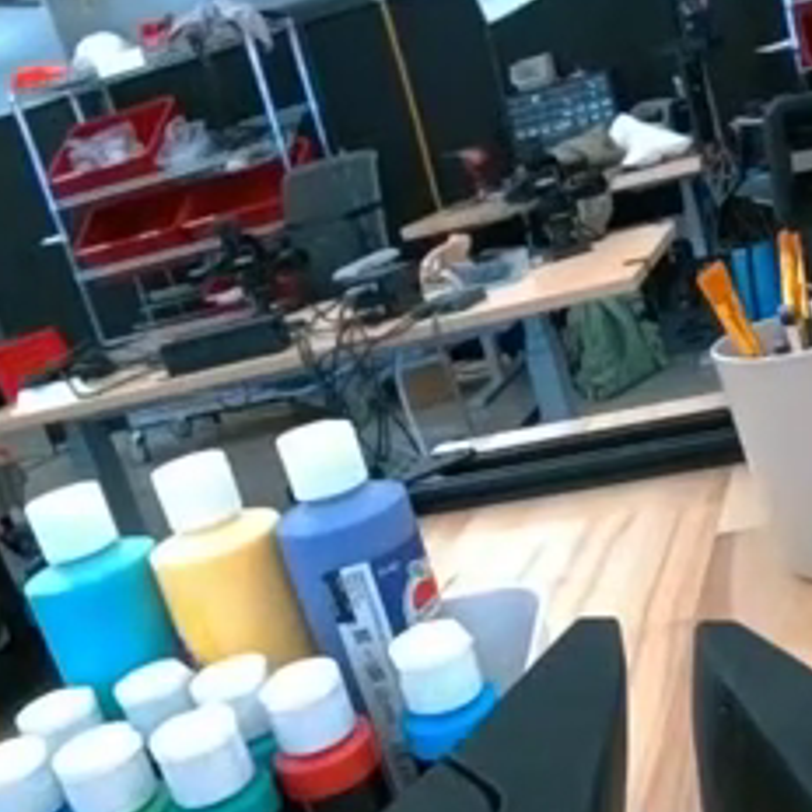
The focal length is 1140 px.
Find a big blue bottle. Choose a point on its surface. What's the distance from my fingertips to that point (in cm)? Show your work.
Where the fingertips would meet: at (664, 680), depth ≈ 11.0 cm
Big blue bottle: at (96, 593), depth ≈ 40.4 cm
Ahead = object depth - fingertip depth = 40.4 - 11.0 = 29.4 cm
Right of the fingertips ≈ -17.5 cm
Down from the fingertips ≈ 2.1 cm
Distance = √(ahead² + right² + down²) = √(29.4² + (-17.5)² + 2.1²) = 34.3 cm
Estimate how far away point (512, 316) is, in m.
2.09
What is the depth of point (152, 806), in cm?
35.0
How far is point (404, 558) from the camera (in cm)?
40.2
